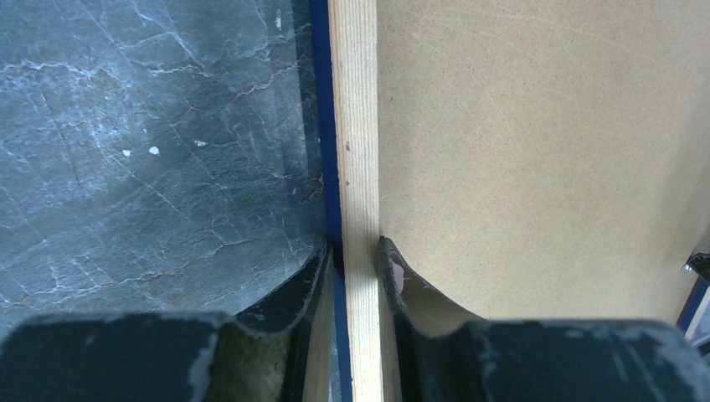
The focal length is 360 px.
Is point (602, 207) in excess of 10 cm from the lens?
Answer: yes
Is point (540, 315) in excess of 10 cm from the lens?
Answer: yes
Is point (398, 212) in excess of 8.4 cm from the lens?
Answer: yes
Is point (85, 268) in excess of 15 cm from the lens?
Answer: no
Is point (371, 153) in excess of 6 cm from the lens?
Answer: yes
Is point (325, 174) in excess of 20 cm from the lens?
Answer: no
